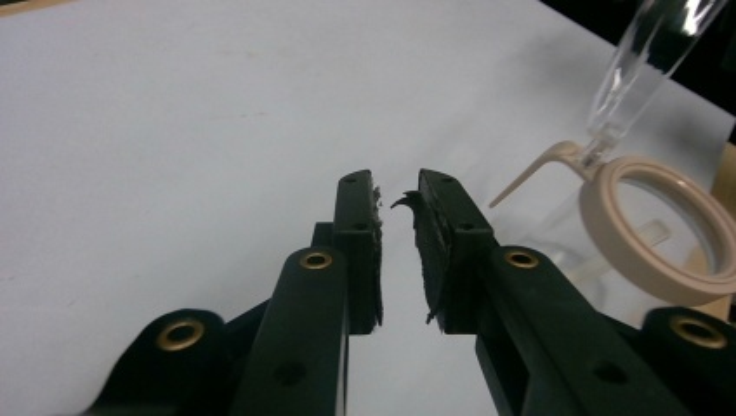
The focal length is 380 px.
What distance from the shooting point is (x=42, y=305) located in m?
0.176

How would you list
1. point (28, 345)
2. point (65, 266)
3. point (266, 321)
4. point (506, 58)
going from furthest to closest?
point (506, 58), point (65, 266), point (28, 345), point (266, 321)

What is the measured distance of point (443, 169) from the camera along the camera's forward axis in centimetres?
29.8

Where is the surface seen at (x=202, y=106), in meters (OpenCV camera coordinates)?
(-0.120, -0.074, 0.271)

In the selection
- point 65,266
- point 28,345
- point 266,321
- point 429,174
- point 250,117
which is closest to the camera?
point 266,321

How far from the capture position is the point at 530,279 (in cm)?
6.9

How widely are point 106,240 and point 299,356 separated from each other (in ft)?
0.645

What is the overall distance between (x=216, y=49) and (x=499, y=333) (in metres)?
0.321

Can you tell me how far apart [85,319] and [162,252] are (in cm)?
4.5

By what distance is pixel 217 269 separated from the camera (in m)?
0.208

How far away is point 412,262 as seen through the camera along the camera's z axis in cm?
24.3

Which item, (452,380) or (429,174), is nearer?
(429,174)

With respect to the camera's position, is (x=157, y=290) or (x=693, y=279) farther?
(x=157, y=290)

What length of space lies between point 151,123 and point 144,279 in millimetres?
114

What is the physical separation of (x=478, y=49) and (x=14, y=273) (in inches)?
17.10

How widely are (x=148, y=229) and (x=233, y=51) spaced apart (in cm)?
17.7

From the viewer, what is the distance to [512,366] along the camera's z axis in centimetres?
6.9

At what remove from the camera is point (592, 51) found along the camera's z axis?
1.619 ft

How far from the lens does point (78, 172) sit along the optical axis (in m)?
0.218

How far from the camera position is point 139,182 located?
8.85 inches

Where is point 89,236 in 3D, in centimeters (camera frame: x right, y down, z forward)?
(-14.9, 1.5, 20.0)

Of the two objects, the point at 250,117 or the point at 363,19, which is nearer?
the point at 250,117

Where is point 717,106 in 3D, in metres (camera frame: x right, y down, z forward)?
(0.460, -0.134, 0.493)
